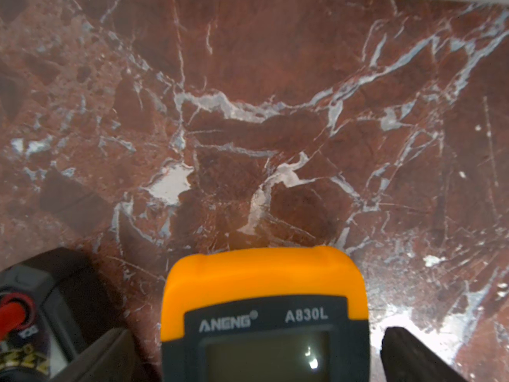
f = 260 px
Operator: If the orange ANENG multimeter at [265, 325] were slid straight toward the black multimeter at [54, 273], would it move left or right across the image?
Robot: left
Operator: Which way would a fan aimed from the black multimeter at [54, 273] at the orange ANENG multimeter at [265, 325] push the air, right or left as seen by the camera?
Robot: right
